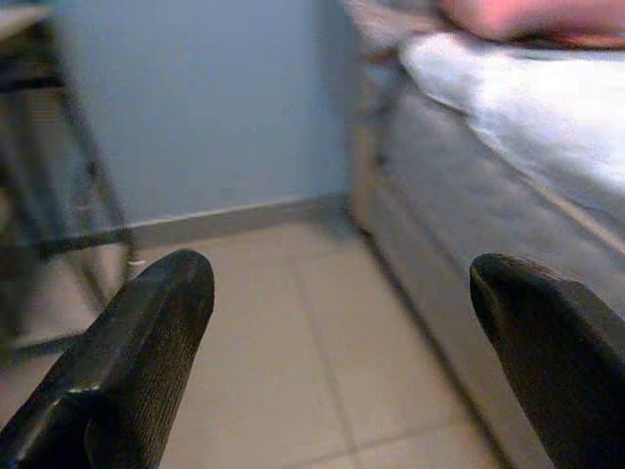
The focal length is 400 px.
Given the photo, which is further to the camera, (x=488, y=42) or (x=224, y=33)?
(x=224, y=33)

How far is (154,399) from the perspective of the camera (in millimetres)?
68

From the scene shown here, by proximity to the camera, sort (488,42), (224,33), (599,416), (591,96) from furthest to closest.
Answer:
1. (224,33)
2. (488,42)
3. (591,96)
4. (599,416)

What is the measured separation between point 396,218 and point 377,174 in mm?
134

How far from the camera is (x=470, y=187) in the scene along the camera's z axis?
64.1cm

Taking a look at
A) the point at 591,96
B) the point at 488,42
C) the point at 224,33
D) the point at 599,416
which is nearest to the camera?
the point at 599,416

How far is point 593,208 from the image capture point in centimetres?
43.6

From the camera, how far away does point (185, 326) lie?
81 mm

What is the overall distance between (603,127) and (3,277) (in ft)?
3.88

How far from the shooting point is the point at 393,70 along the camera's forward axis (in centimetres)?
82.2

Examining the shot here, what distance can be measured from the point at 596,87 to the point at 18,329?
118.1 centimetres

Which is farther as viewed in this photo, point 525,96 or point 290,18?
point 290,18

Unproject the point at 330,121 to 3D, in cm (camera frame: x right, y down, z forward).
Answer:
(4.9, -29.2, 105.9)

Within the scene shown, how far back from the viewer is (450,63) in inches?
27.38

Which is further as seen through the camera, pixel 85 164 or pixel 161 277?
pixel 85 164

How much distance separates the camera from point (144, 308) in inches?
2.73

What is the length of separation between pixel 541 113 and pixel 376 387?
1.960ft

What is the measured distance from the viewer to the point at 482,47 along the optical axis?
68.2 cm

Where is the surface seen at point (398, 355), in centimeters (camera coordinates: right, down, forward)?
(19.3, 27.8, 88.0)

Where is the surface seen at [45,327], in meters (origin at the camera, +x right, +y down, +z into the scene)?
(-0.609, 0.222, 0.897)

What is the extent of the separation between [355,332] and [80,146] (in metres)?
0.79

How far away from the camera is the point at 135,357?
2.40 inches

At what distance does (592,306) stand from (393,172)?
0.88 metres
